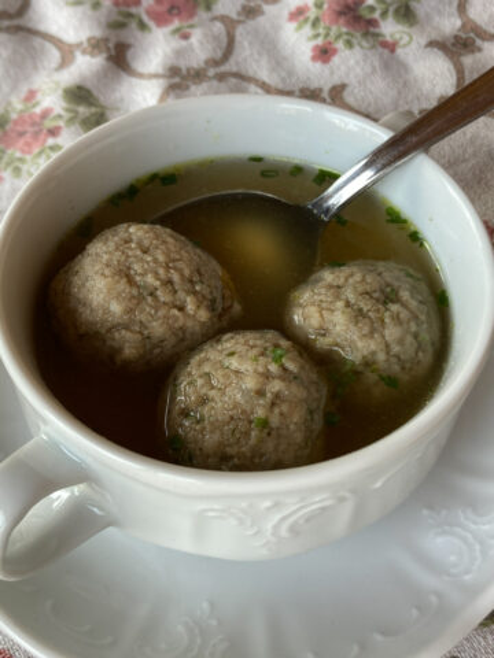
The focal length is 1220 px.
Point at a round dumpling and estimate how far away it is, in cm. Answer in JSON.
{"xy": [139, 298], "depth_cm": 27.3}
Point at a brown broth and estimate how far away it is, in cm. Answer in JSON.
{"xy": [253, 280], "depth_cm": 30.6}
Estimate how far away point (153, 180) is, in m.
0.318
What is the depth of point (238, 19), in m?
0.400
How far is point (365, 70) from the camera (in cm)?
38.4
